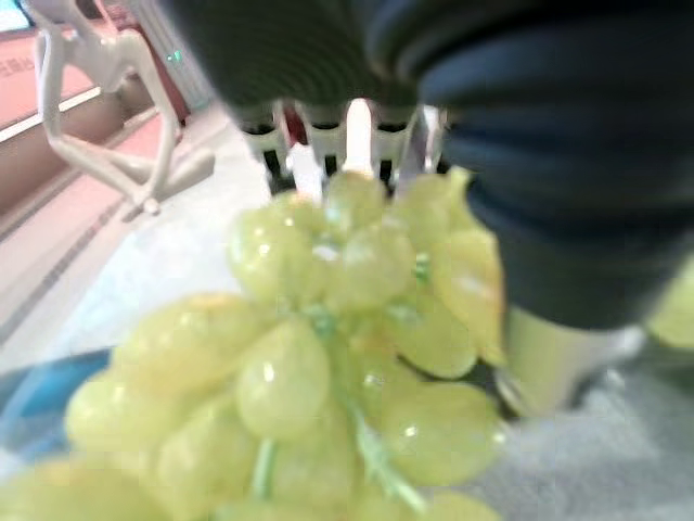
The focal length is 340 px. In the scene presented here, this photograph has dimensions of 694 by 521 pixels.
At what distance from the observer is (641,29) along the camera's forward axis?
0.035 metres

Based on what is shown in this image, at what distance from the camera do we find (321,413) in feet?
0.268

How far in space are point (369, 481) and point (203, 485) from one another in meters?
0.037

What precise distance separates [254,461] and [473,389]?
0.197 feet

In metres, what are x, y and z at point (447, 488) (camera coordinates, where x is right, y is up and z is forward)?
(0.022, -0.051, 0.083)

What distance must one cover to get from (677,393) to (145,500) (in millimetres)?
194

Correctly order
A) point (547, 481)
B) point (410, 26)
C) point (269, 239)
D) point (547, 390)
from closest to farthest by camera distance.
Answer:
point (410, 26)
point (547, 390)
point (269, 239)
point (547, 481)

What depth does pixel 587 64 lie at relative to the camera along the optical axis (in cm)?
4.0

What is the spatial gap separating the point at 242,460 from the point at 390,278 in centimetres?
5.5

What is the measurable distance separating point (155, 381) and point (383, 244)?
6.3 cm

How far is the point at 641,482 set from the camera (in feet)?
0.438

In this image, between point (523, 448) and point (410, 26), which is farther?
point (523, 448)

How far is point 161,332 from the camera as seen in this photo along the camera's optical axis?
80mm

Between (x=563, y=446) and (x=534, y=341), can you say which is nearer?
(x=534, y=341)

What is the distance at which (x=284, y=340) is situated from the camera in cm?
8.1

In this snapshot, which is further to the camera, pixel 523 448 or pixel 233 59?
pixel 523 448

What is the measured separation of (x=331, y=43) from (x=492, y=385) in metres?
0.093

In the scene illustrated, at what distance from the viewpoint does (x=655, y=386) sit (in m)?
0.149

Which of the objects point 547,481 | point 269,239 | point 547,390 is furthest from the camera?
point 547,481

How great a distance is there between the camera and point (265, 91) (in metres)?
0.084

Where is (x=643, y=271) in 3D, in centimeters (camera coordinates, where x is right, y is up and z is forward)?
(3.9, 0.1, 4.6)

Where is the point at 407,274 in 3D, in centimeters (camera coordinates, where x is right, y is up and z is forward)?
(1.4, 0.2, 9.4)

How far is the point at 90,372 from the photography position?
0.208 metres
